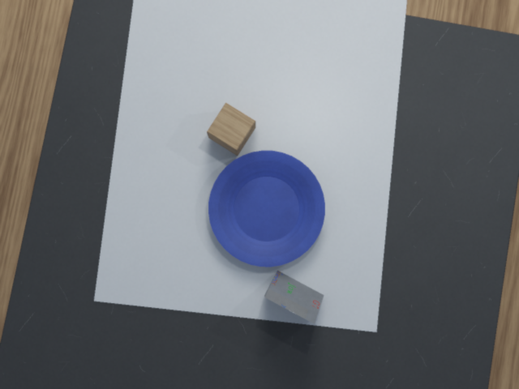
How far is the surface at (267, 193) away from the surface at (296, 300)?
6.0 inches
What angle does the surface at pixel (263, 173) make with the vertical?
64°
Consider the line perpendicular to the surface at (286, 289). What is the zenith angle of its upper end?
58°
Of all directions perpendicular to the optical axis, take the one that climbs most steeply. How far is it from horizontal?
6°
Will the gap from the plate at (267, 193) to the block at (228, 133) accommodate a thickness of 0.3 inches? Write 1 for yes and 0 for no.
0
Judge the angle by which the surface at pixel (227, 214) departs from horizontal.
24°
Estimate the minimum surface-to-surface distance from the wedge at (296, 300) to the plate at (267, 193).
0.5 inches
